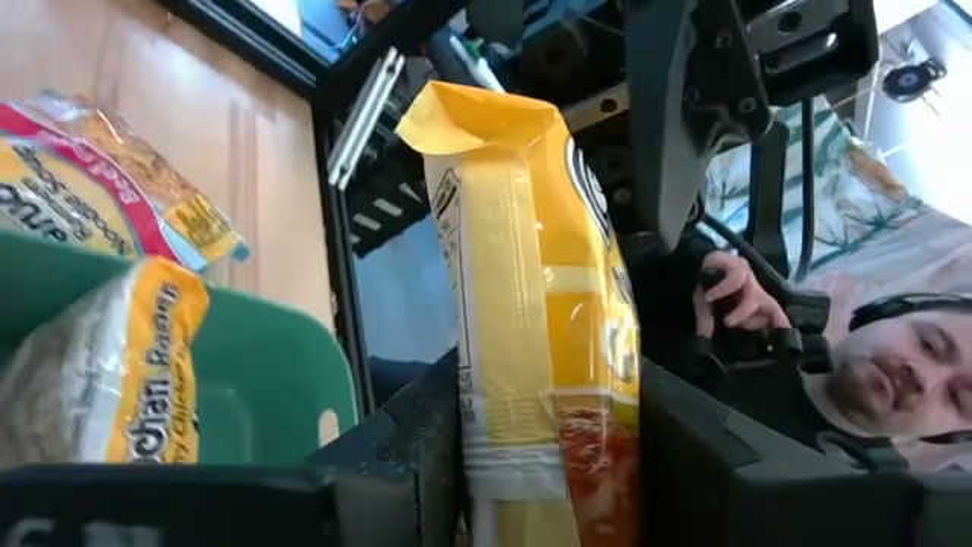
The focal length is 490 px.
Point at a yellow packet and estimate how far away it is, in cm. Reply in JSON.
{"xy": [99, 379], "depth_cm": 15.8}
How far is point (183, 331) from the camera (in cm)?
18.6
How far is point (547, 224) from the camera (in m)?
0.082
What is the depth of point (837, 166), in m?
1.616
